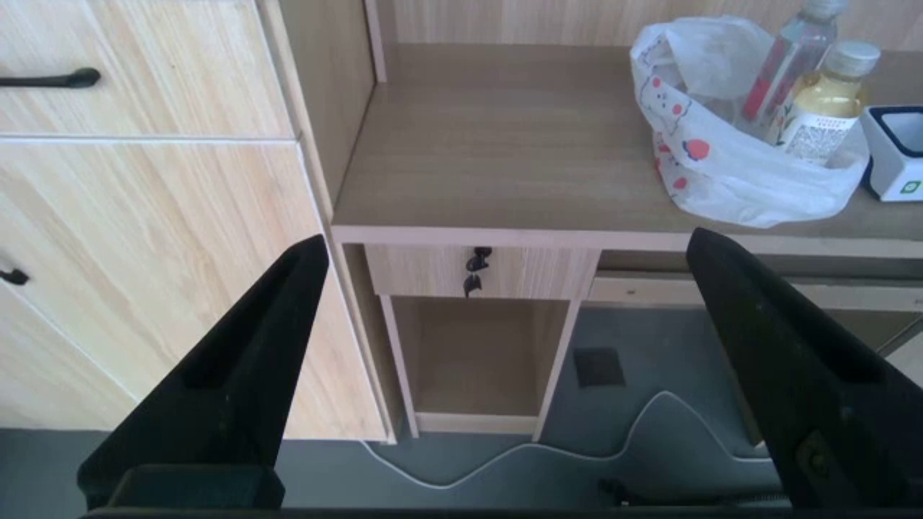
1. How is the bottle positioned relative to the camera? Give its x, y, z in meters, where the axes are x forward, y left, z up.
(0.487, -0.366, 0.156)
